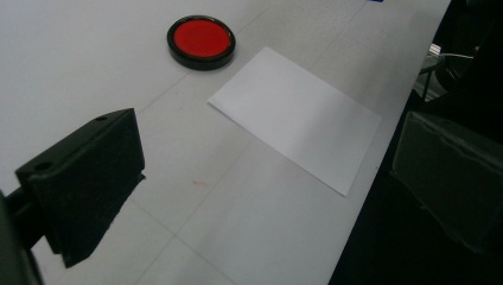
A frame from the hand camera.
How far does the paper extend at its longest, in cm?
Answer:
14.9 cm
Work out how far the paper is from the camera's viewpoint. Measure in cm.
Answer:
25.0 cm
